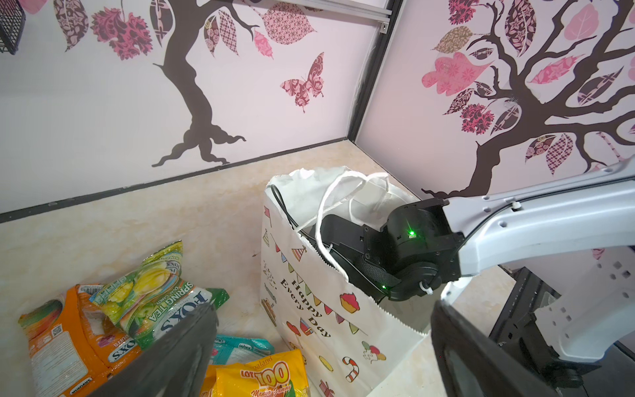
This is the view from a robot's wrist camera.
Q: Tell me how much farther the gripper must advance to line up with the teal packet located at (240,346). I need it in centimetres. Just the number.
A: 15
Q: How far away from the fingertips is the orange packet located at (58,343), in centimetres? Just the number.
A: 43
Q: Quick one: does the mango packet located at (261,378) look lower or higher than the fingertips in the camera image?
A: lower
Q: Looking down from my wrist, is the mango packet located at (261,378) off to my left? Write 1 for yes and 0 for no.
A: 1
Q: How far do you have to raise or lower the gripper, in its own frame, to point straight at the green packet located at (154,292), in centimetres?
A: 20 down
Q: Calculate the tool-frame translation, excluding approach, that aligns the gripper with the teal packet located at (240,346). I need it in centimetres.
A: 13 to the left, 29 down
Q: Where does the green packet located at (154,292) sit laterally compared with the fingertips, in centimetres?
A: 25 to the left
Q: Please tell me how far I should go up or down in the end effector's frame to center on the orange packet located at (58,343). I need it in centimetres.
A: 22 down
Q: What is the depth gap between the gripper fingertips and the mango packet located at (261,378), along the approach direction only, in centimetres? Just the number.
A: 10
